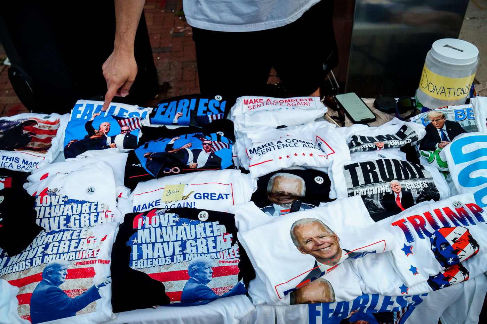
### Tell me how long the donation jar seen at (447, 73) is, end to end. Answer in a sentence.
At full length, the donation jar seen at (447, 73) measures close to 0.7 ft.

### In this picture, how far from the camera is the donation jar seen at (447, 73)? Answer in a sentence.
The distance from the camera to the donation jar seen at (447, 73) is 4.0 ft.

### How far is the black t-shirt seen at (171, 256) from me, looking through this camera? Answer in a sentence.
In this image, the depth of the black t-shirt seen at (171, 256) is roughly 3.1 ft.

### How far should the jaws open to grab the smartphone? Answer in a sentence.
Edge to edge, the smartphone spans 0.2 ft.

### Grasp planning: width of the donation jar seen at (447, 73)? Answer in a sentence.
The physical width of the donation jar seen at (447, 73) comes out to 0.5 ft.

